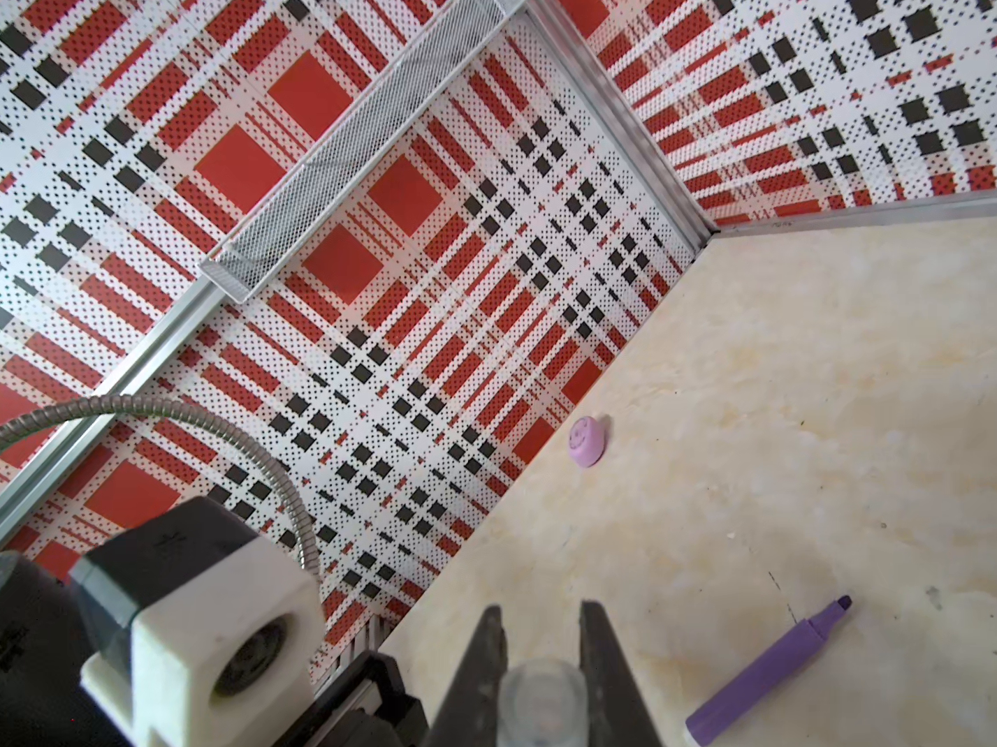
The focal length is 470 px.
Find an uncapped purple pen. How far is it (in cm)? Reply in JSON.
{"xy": [768, 672], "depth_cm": 27.1}
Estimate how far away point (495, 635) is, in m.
0.079
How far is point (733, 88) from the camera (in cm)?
52.0
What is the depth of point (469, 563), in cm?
59.3
